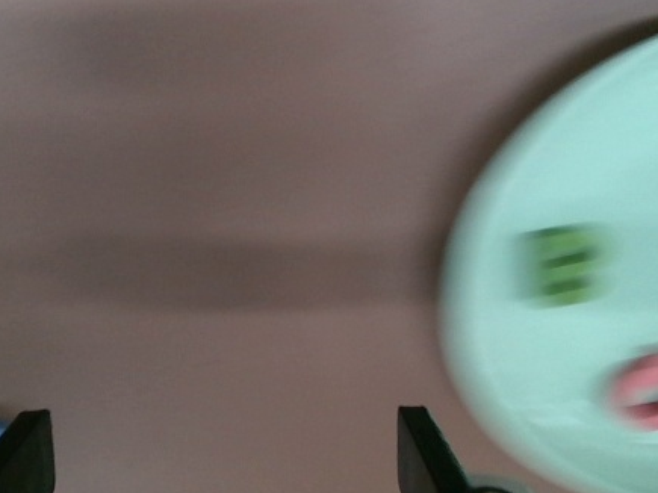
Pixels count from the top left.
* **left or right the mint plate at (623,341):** Right.
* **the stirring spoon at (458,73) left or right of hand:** Not in frame.
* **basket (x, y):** Not visible.
